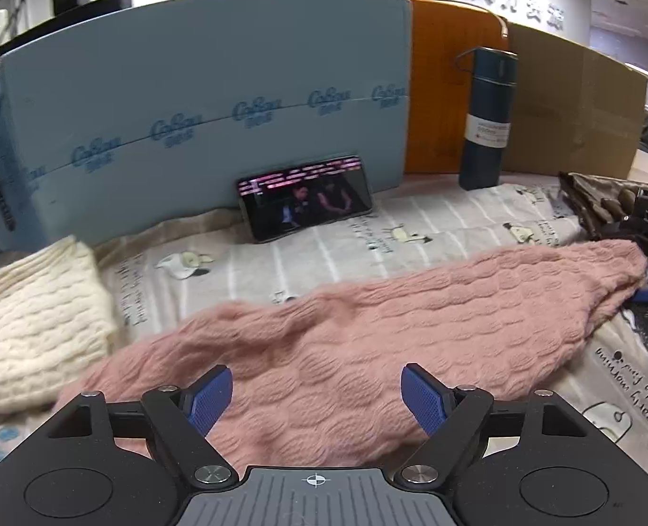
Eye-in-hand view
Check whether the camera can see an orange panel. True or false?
true
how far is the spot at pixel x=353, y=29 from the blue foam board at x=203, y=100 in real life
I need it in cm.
19.0
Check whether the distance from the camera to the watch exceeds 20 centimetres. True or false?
not found
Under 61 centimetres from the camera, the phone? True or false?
true
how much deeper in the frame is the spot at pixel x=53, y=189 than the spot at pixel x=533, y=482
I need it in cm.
22.9
